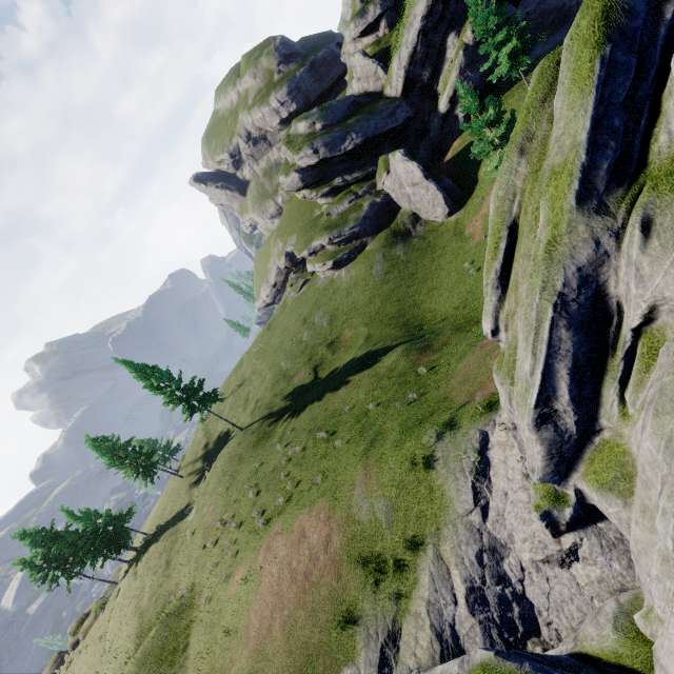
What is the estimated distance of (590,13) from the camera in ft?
20.8

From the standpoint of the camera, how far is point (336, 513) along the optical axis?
1720 centimetres

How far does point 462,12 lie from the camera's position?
107 feet

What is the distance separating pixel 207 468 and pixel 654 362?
153 feet

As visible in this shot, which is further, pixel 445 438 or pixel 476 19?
pixel 476 19

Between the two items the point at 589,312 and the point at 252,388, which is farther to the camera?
the point at 252,388

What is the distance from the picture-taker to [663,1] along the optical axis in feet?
19.6

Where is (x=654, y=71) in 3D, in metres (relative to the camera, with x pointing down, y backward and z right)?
(-4.85, -6.15, 5.79)

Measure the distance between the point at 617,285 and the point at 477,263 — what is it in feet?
81.8

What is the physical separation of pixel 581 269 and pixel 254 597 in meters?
22.2

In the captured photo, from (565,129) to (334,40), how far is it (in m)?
73.9

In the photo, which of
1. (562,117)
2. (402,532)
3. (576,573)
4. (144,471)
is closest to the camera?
(562,117)

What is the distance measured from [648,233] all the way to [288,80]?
2636 inches

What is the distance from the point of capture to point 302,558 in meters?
17.4

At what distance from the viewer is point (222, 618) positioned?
20.8 m

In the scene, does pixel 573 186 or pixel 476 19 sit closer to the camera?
pixel 573 186

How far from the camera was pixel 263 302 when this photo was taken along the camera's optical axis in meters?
67.2

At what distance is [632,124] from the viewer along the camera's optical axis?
20.7 feet

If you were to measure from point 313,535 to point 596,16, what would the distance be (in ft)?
67.8

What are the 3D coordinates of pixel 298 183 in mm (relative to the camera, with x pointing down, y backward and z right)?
(-20717, -45562, -5197)

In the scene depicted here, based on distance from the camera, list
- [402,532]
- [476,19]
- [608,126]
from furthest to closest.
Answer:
[476,19] → [402,532] → [608,126]

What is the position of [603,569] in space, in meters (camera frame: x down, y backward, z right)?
(6.53, -9.48, 7.51)

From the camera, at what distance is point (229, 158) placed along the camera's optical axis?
70375 mm
